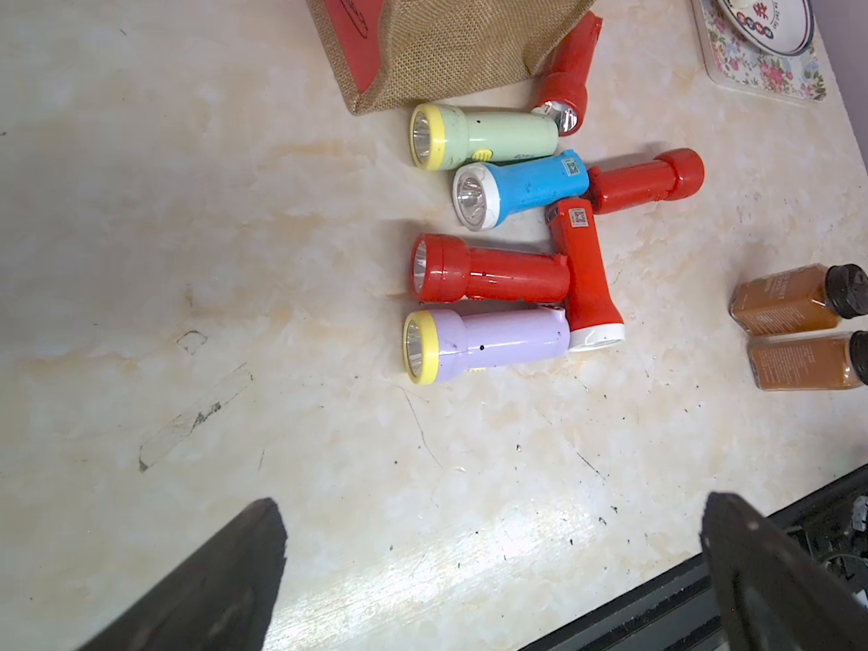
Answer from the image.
Tell me the sideways distance I'd have to cover to line up with the red flashlight @ (669, 177). Answer in inches. A rough figure will do. Spell it out. Seven inches to the right
Current distance from fingertips to the lilac flashlight @ (451, 344) in inches? A rough figure will do. Spell it out. Eight inches
What depth does the camera see the red flashlight @ (669, 177) at in inches? A rough figure will do. Spell it out. Sixteen inches
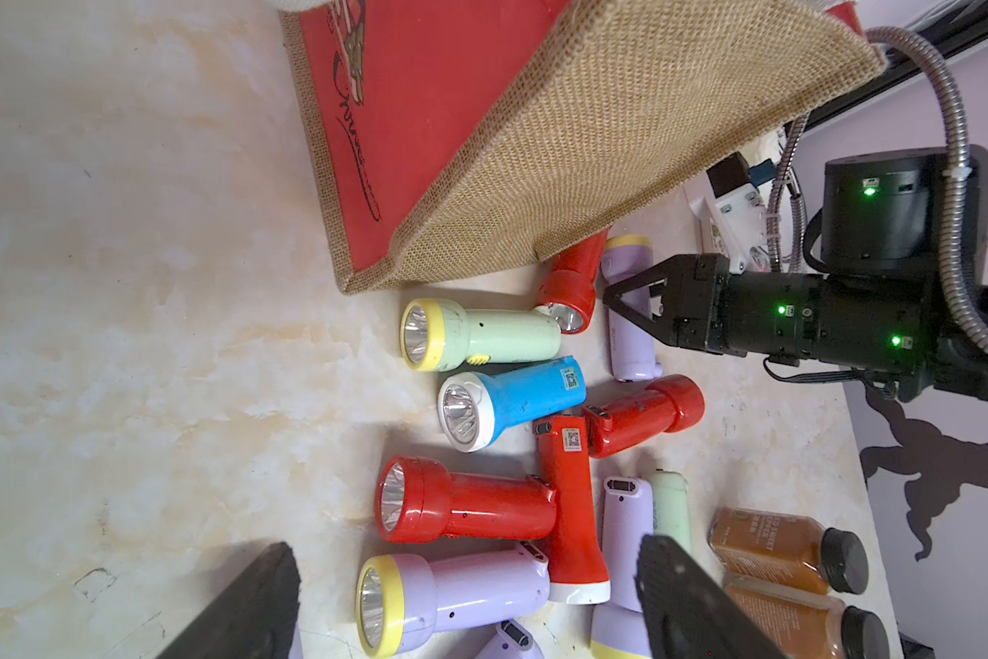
Tell me the sideways distance I'd have to cover to line up with the red flashlight @ (668, 405). Answer in inches. A rough figure will do. Spell it out. Seven inches to the right
Current distance from fingertips to the bag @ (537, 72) in inches? A rough figure will do. Spell it out. Five inches
What depth does the camera see the red flashlight @ (668, 405) at in inches? A rough figure will do. Spell it out. Fifteen inches
